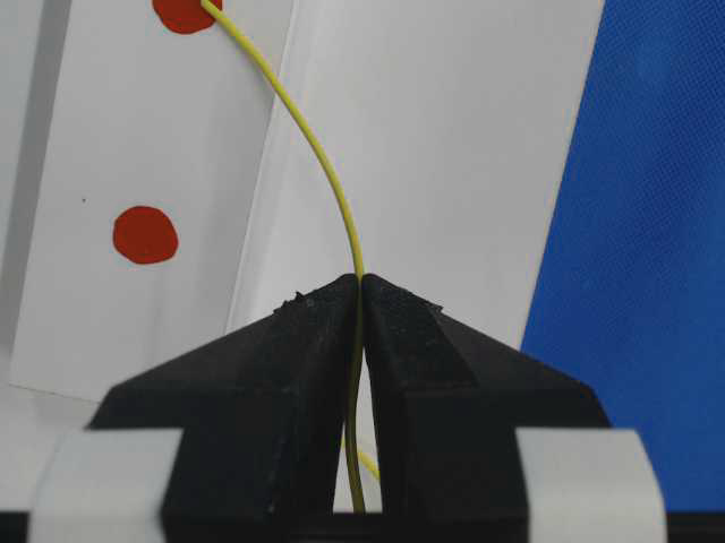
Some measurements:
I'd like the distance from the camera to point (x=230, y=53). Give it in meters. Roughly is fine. Around 0.18 m.
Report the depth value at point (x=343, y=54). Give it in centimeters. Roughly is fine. Around 21 cm.
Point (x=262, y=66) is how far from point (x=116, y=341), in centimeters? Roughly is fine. Around 8 cm.
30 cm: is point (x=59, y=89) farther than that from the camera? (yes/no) No.
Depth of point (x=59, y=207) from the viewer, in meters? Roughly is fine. Around 0.18 m.
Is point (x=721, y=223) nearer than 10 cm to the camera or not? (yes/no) No.
